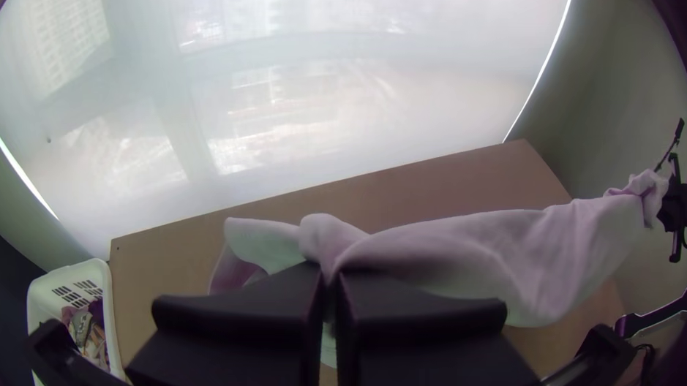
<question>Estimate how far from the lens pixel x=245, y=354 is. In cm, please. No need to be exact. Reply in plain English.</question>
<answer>The range from the camera to pixel x=245, y=354 is 4 cm.</answer>
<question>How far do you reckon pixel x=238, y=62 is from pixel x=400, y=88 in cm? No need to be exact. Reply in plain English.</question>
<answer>Measured point to point, pixel x=238, y=62 and pixel x=400, y=88 are 43 cm apart.</answer>
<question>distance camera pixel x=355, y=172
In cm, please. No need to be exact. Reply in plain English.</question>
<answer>From where the picture was taken, pixel x=355, y=172 is about 86 cm away.</answer>
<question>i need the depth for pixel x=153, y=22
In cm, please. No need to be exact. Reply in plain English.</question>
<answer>Pixel x=153, y=22 appears at a camera distance of 28 cm.</answer>
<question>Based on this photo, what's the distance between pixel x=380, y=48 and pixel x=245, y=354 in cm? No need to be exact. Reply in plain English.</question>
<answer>Pixel x=245, y=354 lies at a distance from pixel x=380, y=48 of about 64 cm.</answer>
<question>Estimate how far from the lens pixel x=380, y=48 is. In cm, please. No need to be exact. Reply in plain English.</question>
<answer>Measured from the camera, pixel x=380, y=48 is 54 cm away.</answer>
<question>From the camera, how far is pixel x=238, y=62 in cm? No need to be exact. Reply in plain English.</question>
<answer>From the viewpoint of this photo, pixel x=238, y=62 is 44 cm away.</answer>
